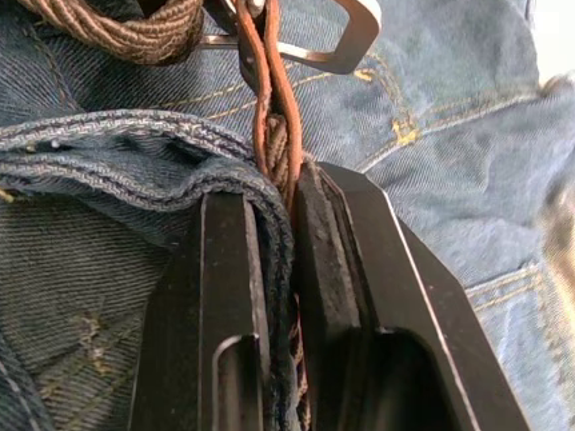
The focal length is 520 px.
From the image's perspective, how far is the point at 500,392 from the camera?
0.191 feet

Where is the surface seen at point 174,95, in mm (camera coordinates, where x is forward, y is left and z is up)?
(117, 26, 28)

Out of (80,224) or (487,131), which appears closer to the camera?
(80,224)

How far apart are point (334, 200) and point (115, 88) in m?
0.06

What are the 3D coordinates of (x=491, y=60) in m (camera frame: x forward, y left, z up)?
(0.232, -0.089, 0.068)

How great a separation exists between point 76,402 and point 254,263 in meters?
0.05

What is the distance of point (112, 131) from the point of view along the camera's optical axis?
0.08 m

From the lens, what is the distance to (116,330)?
3.81 inches

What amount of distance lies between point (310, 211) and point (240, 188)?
0.01 m

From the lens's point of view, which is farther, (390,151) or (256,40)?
(390,151)

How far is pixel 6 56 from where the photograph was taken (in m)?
0.09

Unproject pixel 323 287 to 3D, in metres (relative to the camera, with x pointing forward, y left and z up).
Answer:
(0.065, -0.004, -0.009)

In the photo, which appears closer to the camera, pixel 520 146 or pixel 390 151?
pixel 390 151

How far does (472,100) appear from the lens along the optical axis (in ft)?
0.72

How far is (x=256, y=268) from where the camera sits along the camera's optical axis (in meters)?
0.07

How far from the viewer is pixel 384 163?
0.17 m

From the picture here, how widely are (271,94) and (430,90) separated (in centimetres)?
13.1

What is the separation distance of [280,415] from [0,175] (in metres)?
0.06

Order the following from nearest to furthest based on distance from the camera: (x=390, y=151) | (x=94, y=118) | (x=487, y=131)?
(x=94, y=118) → (x=390, y=151) → (x=487, y=131)

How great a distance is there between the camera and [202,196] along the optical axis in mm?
79

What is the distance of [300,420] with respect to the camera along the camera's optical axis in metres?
0.08

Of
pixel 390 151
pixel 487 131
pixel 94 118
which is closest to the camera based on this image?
pixel 94 118

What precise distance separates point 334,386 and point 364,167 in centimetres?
10.0
